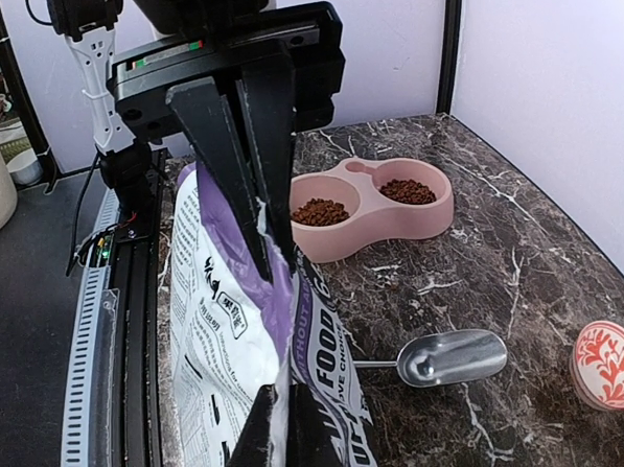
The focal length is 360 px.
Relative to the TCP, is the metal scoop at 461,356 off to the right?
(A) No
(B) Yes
B

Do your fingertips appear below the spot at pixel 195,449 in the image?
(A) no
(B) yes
A

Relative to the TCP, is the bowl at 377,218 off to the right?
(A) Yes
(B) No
A

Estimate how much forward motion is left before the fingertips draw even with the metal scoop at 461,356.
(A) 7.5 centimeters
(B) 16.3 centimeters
B

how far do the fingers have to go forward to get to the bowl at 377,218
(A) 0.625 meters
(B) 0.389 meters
B

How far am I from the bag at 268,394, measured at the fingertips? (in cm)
1.3 centimeters

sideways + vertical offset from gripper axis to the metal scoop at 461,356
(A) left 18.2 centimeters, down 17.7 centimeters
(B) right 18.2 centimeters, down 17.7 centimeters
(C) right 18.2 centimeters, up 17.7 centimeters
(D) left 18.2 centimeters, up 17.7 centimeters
B

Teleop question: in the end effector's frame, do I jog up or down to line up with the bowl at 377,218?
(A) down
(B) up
A

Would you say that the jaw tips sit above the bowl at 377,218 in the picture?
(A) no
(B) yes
A

